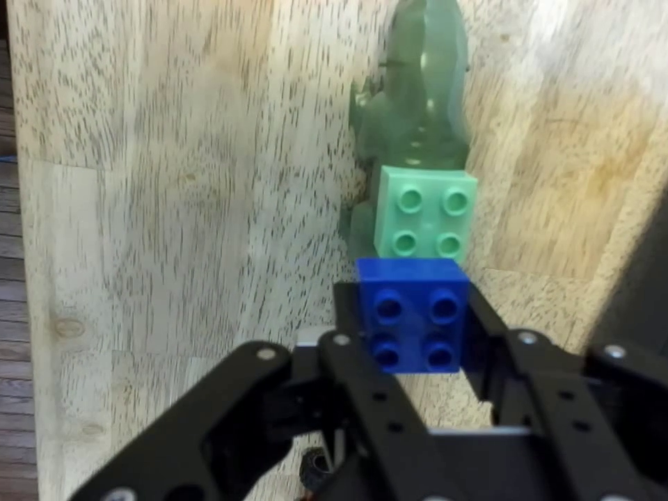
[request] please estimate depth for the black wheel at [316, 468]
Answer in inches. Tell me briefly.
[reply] Looks like 11.7 inches.
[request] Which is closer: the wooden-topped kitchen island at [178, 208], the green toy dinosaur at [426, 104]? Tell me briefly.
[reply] The green toy dinosaur.
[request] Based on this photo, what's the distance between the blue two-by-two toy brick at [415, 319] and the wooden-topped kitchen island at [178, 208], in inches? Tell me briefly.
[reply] Looks like 5.5 inches.
